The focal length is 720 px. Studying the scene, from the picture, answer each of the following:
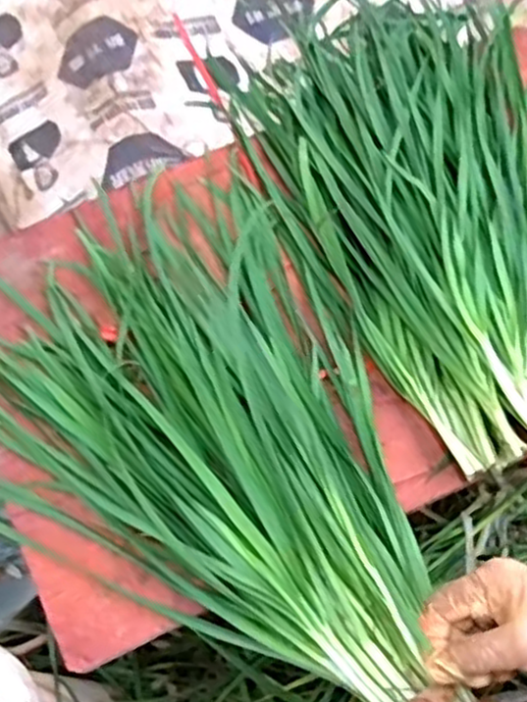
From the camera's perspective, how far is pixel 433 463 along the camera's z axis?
54.8 centimetres

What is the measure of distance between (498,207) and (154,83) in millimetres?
681

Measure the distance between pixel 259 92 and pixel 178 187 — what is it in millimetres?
126

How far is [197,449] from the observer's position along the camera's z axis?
1.859 feet

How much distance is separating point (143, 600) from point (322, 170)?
1.248 ft

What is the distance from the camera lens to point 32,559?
56.2 centimetres

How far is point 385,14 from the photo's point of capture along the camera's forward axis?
2.383 ft

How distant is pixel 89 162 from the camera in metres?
1.089

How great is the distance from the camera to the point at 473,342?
51.9cm

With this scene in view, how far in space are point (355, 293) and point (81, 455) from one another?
0.251 metres

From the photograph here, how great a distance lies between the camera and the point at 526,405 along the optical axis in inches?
19.49

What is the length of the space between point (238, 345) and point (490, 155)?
0.262 m

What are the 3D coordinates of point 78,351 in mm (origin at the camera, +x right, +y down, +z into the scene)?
(-144, 7, 622)

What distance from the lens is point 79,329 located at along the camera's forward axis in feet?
2.077

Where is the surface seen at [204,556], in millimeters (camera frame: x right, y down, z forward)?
(-41, 145, 499)

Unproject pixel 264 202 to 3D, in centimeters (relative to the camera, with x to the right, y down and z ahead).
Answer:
(0.6, -12.0, 67.1)

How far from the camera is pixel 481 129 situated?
644 mm
